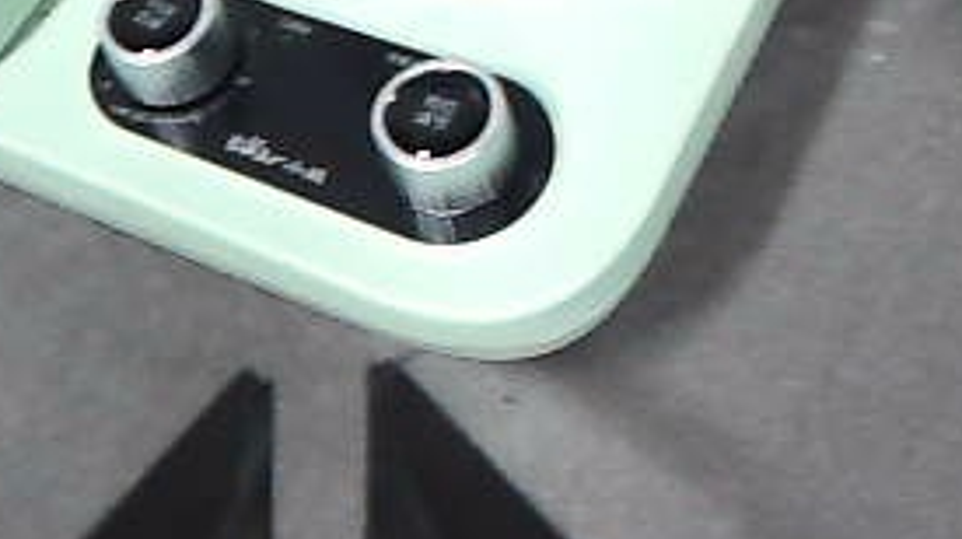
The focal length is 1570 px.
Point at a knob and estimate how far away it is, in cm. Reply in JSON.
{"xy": [442, 120], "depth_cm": 37.5}
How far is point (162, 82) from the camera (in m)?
0.41
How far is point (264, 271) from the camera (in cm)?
39.4
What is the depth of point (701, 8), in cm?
39.9
